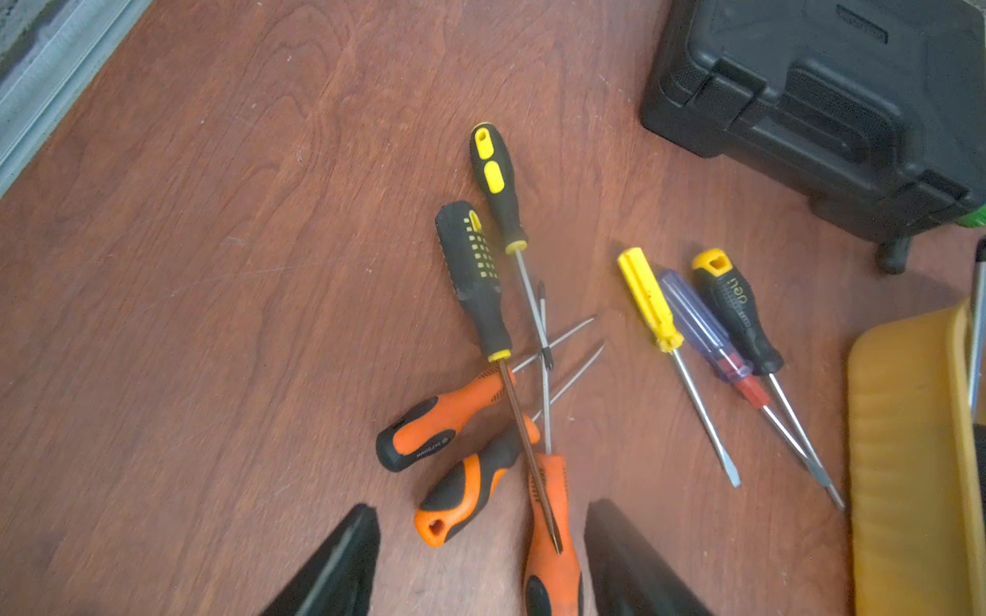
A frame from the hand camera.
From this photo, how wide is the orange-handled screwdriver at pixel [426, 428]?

~0.024 metres

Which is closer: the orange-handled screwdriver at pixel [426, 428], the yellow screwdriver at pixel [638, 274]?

the orange-handled screwdriver

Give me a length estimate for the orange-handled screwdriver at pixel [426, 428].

~0.074 metres

